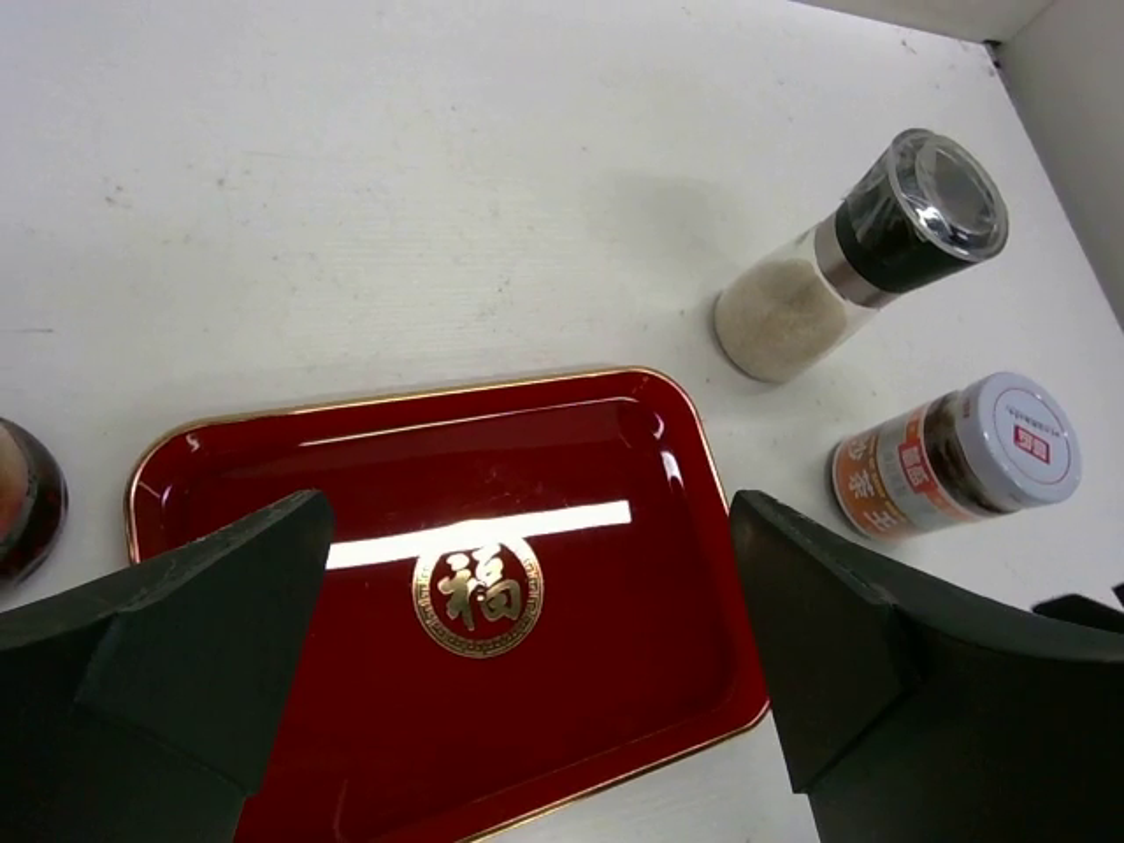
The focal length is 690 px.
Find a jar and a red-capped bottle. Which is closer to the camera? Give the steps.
Jar: pixel (986, 452), depth ≈ 28.6 cm
Red-capped bottle: pixel (32, 487), depth ≈ 21.3 cm
Comparison: 21.3 < 28.6
Closer: red-capped bottle
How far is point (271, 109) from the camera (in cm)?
32.8
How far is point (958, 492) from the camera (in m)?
0.30
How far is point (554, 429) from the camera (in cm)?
32.0
